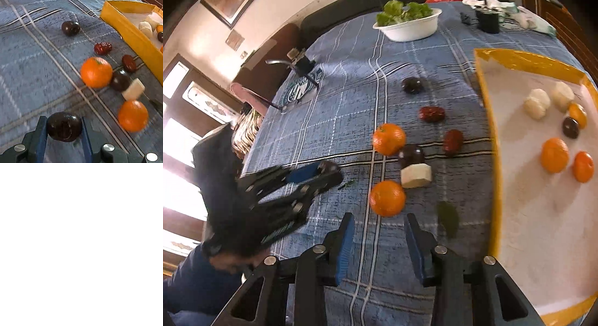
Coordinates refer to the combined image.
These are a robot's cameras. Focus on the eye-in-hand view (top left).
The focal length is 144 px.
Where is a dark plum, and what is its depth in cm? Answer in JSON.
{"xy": [64, 130], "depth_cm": 10.8}
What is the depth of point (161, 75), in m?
0.20
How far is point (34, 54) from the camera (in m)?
0.19
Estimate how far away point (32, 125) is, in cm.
13.3
